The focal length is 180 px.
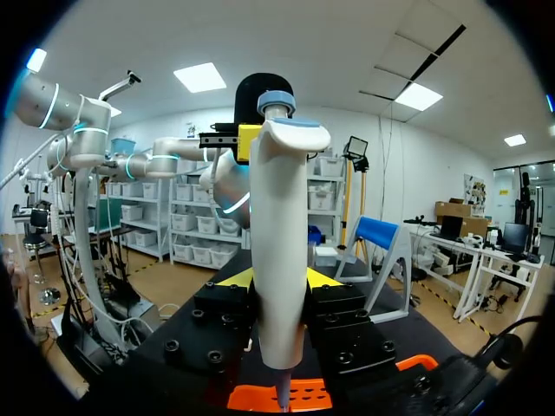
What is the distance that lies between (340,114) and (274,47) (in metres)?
1.657

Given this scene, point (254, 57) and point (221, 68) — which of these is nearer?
point (254, 57)

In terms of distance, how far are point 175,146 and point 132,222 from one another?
2.738 m

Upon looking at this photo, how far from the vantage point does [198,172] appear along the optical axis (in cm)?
226.4

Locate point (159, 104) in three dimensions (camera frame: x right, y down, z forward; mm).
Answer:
(-2170, -1763, 2384)

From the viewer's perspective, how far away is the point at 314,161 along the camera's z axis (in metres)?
2.241

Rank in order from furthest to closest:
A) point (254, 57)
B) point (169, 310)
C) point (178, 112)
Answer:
point (178, 112) → point (254, 57) → point (169, 310)

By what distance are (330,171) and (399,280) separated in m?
1.864

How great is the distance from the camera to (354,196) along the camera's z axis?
8.580 feet

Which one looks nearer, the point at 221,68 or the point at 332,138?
the point at 221,68

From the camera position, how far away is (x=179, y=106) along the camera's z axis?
257.7cm

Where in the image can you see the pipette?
(279, 225)

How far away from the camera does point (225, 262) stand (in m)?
2.201

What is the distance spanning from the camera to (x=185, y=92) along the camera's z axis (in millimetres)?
2165

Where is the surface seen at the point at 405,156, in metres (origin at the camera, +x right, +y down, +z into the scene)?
(2.178, -0.819, 2.607)

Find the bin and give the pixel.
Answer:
(261, 398)

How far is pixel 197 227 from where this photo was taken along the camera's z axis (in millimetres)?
2572

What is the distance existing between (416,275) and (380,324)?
1683 mm

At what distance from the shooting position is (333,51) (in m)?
1.359
